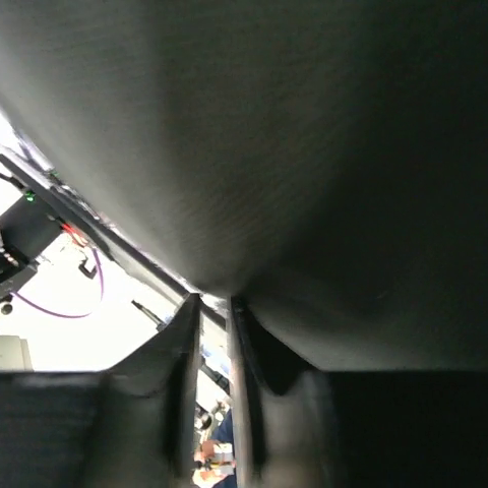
What is the fingertip distance to the black t-shirt near 296,153? Report lengths in centimetres.
=> About 8.5 centimetres
